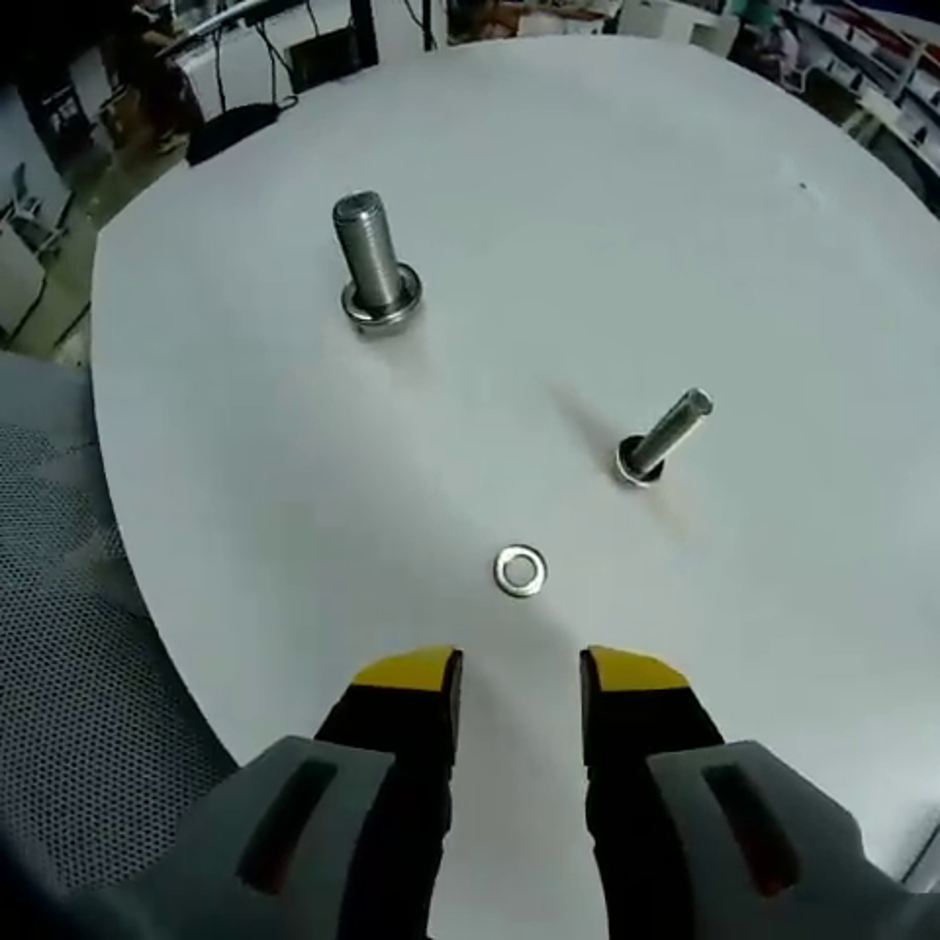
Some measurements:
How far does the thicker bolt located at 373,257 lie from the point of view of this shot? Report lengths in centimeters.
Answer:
13.7 cm
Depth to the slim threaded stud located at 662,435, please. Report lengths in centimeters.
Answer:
12.4 cm
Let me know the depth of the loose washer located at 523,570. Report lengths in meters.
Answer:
0.150 m
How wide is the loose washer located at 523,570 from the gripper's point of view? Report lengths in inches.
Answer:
0.8 in
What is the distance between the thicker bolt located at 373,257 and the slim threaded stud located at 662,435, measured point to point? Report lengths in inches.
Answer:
4.8 in
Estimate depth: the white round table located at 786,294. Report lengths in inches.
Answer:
8.0 in
